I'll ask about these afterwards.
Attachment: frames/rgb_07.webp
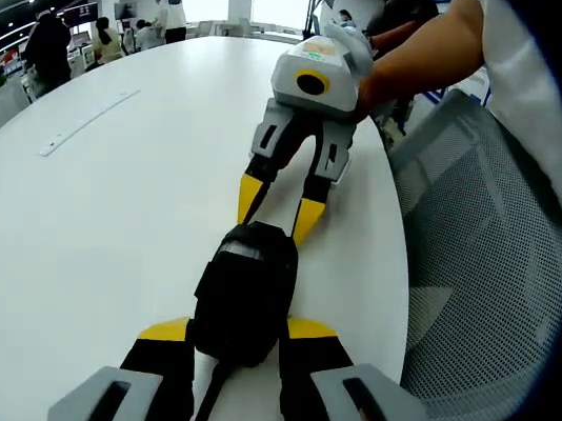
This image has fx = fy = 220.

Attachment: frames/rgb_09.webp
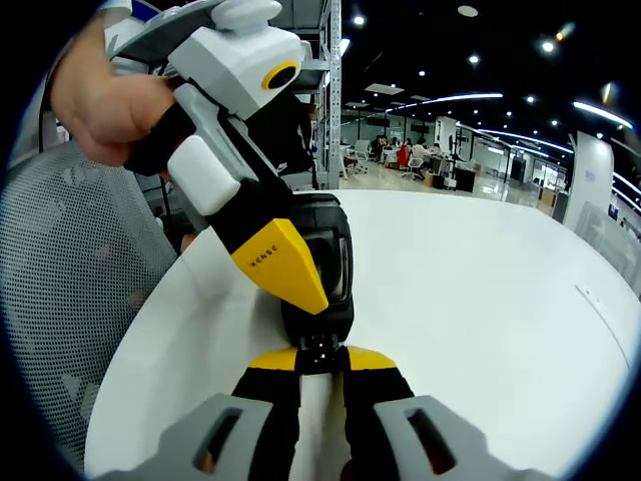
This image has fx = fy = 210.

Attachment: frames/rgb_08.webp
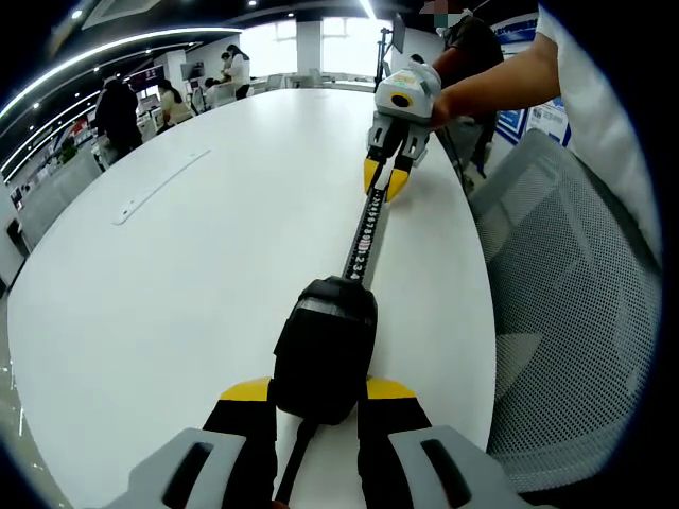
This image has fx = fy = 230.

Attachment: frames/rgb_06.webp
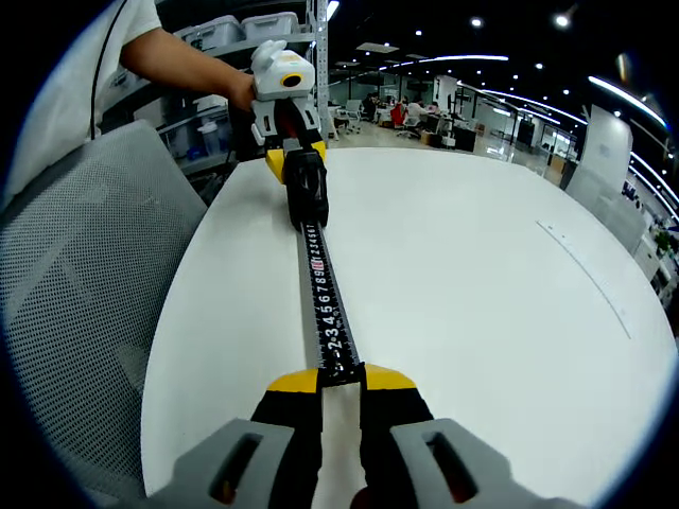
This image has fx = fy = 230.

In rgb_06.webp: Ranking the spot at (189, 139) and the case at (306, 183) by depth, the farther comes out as the spot at (189, 139).
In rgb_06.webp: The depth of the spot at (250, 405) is 11.5 centimetres.
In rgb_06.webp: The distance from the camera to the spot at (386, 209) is 29.9 centimetres.
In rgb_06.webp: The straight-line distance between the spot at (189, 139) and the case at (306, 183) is 130.1 centimetres.
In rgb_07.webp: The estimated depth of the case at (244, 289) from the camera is 9.3 centimetres.
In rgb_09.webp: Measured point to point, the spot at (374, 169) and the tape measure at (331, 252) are 528.1 centimetres apart.
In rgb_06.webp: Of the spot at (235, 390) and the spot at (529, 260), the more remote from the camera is the spot at (529, 260).
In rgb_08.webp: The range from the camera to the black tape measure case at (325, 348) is 9.4 centimetres.
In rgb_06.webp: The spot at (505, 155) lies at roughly 364.4 centimetres from the camera.
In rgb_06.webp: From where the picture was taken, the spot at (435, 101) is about 447.8 centimetres away.
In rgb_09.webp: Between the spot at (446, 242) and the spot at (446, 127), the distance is 650.1 centimetres.
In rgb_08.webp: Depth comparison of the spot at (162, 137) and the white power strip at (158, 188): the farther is the spot at (162, 137).
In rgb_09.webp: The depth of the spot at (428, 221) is 32.7 centimetres.
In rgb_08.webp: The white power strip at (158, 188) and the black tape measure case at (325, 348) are 46.9 centimetres apart.
